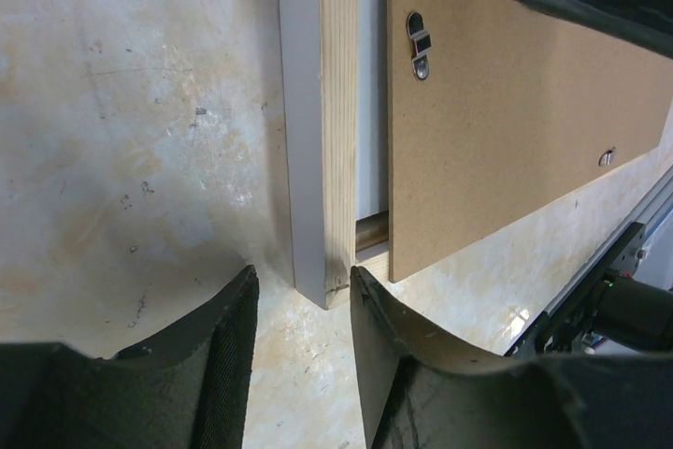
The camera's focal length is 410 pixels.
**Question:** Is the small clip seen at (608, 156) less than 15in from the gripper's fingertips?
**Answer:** Yes

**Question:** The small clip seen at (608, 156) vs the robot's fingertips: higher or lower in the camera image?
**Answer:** Higher

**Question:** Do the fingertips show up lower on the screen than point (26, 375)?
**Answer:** No

